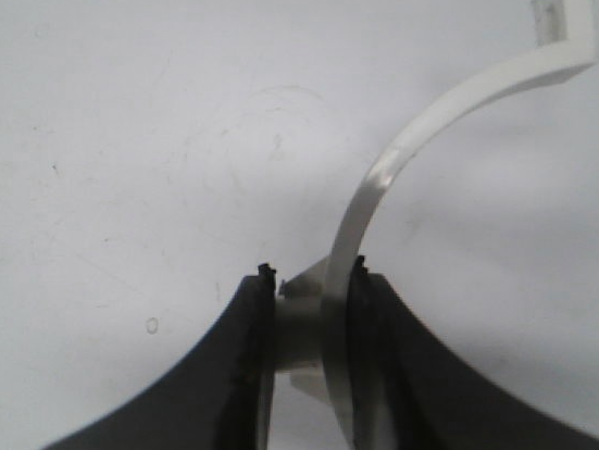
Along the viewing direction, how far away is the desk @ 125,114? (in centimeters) I'd say 21.1 centimeters.
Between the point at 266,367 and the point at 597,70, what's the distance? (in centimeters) About 16.8 centimeters apart.
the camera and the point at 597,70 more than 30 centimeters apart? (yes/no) No
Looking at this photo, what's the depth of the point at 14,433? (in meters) The depth is 0.214 meters.
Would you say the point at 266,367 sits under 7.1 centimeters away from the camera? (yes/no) No
